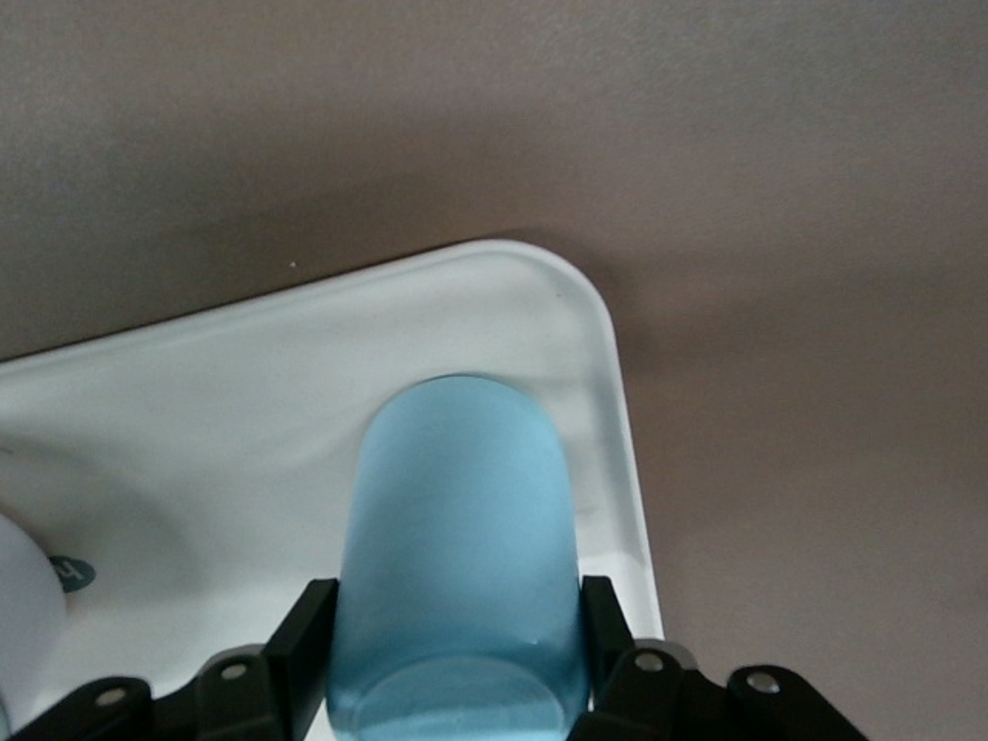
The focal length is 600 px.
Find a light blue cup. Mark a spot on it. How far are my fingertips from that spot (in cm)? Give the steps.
Where the fingertips would meet: at (461, 603), depth ≈ 16.4 cm
Light blue cup: at (457, 641), depth ≈ 11.7 cm
Ahead = object depth - fingertip depth = 11.7 - 16.4 = -4.7 cm
Right of the fingertips ≈ 0.2 cm
Down from the fingertips ≈ -1.0 cm
Distance = √(ahead² + right² + down²) = √((-4.7)² + 0.2² + (-1.0)²) = 4.8 cm
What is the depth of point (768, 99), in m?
0.16
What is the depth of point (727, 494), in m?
0.21
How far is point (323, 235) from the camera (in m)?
0.17
